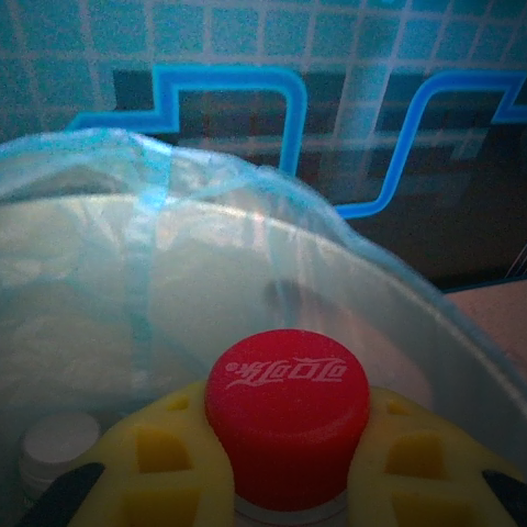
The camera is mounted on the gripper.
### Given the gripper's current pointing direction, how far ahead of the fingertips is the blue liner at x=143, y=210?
~3.7in

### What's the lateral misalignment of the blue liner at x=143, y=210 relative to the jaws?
left: 2.3in

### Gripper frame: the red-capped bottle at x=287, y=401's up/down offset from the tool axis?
up: 0.8in

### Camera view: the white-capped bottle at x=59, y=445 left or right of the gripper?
left

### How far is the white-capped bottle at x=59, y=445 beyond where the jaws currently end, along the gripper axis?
~2.9in

